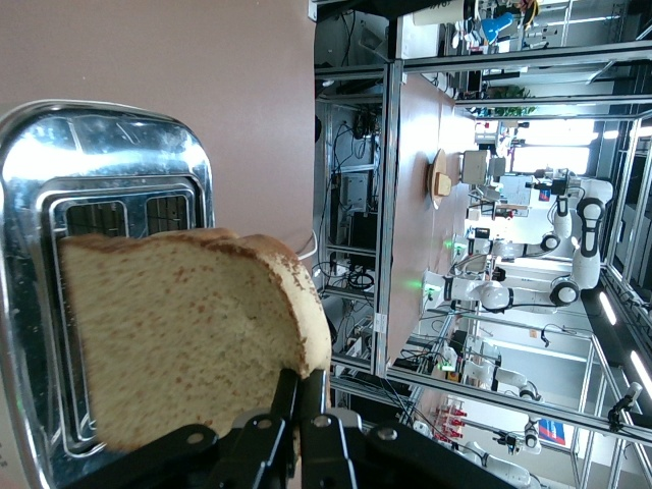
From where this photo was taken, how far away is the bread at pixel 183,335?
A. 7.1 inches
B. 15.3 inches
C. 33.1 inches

A.

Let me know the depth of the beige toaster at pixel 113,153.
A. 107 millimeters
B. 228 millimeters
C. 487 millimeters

B.

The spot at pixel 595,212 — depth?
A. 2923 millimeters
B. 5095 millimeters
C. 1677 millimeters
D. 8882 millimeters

C.

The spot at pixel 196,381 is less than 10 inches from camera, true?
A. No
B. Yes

B.

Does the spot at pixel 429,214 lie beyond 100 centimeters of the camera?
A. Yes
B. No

A.

